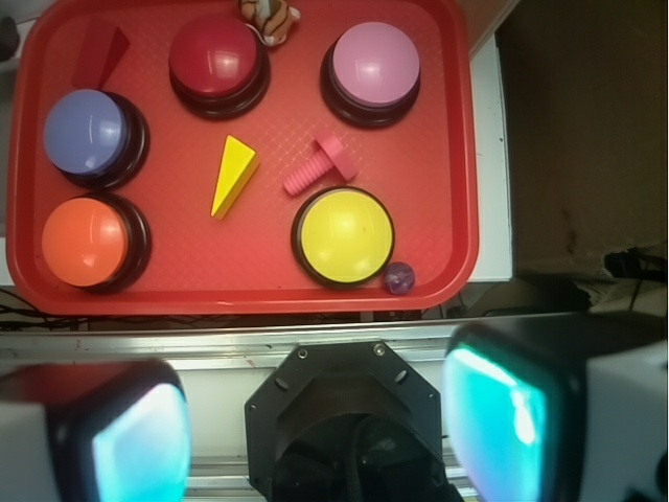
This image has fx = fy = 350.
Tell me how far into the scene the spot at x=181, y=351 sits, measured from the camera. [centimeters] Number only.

27.3

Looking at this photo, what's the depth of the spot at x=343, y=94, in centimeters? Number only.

27.4

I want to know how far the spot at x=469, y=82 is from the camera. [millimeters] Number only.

294

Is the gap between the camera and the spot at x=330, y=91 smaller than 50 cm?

yes

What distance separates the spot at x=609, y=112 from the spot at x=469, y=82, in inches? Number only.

4.5

